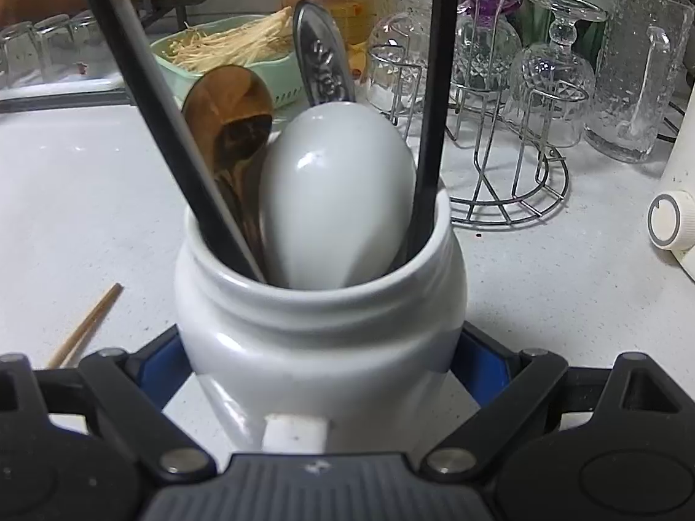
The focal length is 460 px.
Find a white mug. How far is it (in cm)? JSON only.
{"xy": [300, 371], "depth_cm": 8.4}
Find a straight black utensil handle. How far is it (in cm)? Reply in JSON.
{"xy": [433, 166], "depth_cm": 10.0}
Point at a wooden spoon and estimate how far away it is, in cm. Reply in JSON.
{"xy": [228, 107], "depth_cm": 10.3}
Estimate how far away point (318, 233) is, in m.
0.101
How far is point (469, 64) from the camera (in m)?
0.309
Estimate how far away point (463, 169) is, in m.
0.324
